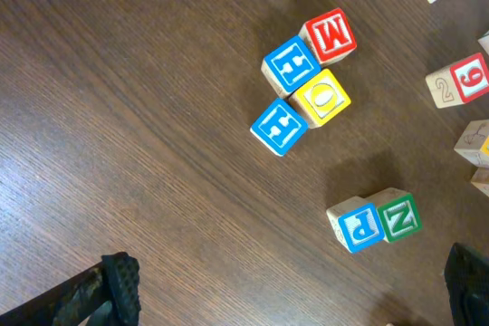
Q: Sorting the image centre and the blue block seen at [361, 229] by x ascending, which comes first, the centre or the object?
A: the centre
Q: Treating the image as a 2D array with row 0 at the bottom, is the blue-faced cube seen at [289, 68] in a lower-numbered row than the blue block seen at [361, 229]?
A: no
